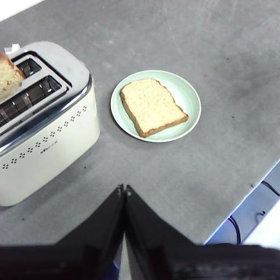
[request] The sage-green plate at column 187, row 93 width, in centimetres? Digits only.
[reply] 20.7
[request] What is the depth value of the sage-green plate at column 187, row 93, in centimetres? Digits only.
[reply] 63.7
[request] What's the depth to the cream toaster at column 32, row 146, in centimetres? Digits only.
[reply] 39.4
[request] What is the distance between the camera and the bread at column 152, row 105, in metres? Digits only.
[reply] 0.595
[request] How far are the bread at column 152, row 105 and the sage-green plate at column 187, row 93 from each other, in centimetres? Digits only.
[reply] 10.3
